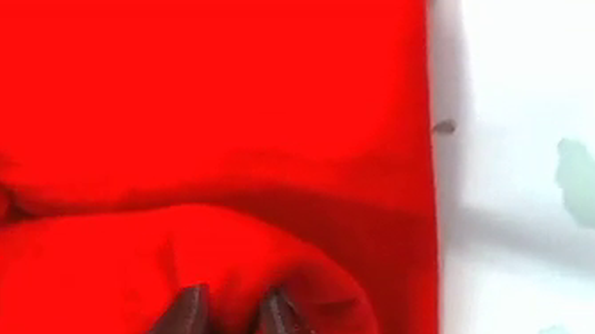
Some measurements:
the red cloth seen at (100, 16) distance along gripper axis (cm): 7.7
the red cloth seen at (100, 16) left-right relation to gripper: left
